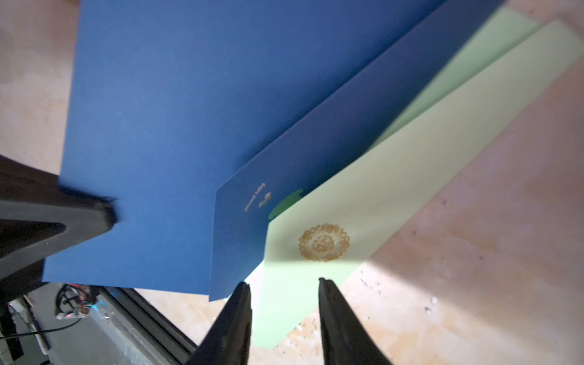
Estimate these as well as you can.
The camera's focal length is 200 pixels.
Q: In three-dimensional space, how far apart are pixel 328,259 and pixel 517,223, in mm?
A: 82 millimetres
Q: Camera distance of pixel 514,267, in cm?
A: 9 centimetres
